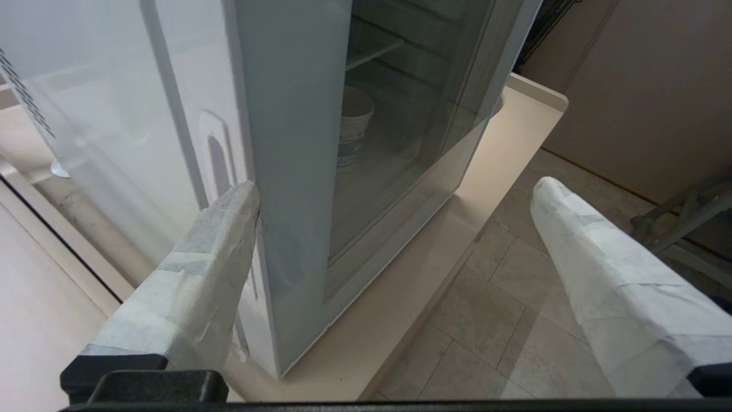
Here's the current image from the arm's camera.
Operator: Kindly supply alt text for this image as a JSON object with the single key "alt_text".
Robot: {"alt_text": "A gripper with two tape-wrapped fingers in front of a small white refrigerator with a transparent front"}
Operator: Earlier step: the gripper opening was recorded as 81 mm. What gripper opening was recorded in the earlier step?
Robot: 81 mm
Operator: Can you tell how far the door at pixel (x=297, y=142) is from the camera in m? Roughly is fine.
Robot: approximately 0.17 metres
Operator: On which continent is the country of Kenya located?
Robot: Kenya is located in Africa.
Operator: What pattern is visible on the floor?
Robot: The floor has a pattern of rectangular tiles separated by thin lines.
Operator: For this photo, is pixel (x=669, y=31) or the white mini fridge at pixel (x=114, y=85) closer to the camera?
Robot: the white mini fridge at pixel (x=114, y=85)
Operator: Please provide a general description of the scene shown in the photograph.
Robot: A small white refrigerator with a transparent front panel stands on a pale surface, and a cup is visible inside it. Two gripper fingers wrapped in whitish tape extend into the view from the bottom corners. A tiled floor and a brownish panel can be seen beyond the surface.
